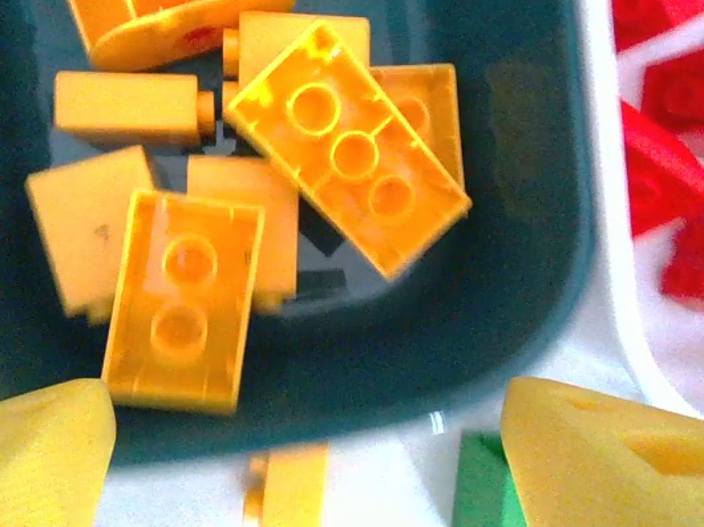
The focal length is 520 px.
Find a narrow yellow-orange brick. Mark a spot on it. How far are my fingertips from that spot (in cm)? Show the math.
Where the fingertips would meet: at (307, 407), depth: about 9.3 cm
Narrow yellow-orange brick: at (102, 108), depth: about 14.2 cm
Ahead = object depth - fingertip depth = 14.2 - 9.3 = 4.9 cm
Right of the fingertips: about -5.6 cm
Down from the fingertips: about -6.3 cm
Total distance = sqrt(ahead^2 + right^2 + down^2) = sqrt(4.9^2 + (-5.6)^2 + (-6.3)^2) = 9.7 cm
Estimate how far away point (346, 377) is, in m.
0.141
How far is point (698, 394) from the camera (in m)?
0.206
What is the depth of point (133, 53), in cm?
14.9
